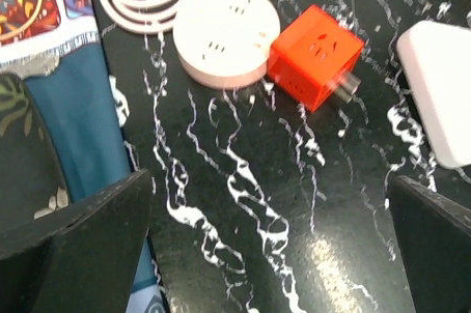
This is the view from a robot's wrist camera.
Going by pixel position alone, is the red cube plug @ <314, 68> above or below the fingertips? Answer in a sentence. In the picture, the red cube plug @ <314, 68> is above the fingertips.
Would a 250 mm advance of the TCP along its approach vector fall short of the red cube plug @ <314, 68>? No.
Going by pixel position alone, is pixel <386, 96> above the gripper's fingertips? Yes.
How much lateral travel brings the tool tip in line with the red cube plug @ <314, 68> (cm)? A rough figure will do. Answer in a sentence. Seen from the wrist camera, the red cube plug @ <314, 68> is offset from the fingertips by 3 cm right.
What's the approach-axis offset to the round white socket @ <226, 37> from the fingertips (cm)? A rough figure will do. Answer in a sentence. The forward distance from the fingertips along the gripper's axis to the round white socket @ <226, 37> is 22 cm.
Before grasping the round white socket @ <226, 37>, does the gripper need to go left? Yes.
